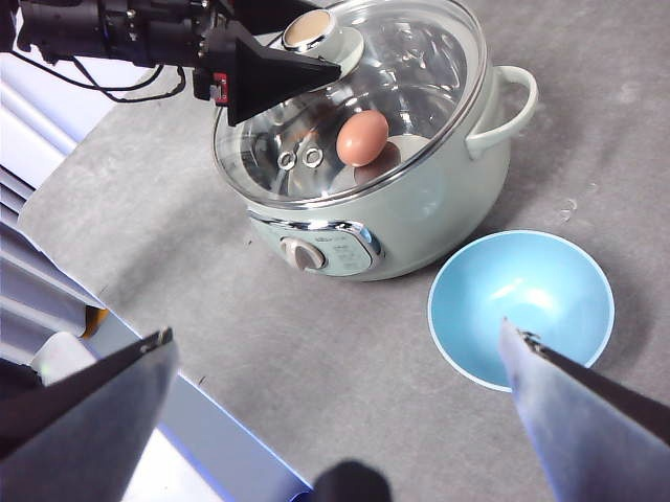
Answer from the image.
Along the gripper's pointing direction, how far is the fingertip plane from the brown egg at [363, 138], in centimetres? Roughly 31.7 centimetres.
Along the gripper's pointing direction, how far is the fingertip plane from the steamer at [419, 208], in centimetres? Roughly 21.8 centimetres.
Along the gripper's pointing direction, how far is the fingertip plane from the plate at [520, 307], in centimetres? Roughly 21.0 centimetres.
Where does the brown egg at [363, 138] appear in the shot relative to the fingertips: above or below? Above.
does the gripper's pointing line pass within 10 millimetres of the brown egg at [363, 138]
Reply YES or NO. NO.
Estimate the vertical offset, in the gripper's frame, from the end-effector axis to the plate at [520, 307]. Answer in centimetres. Down by 10.3 centimetres.
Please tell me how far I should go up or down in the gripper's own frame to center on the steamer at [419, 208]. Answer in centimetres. Down by 2.5 centimetres.
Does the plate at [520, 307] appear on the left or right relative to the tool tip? right
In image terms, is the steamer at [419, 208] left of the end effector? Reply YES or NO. NO.
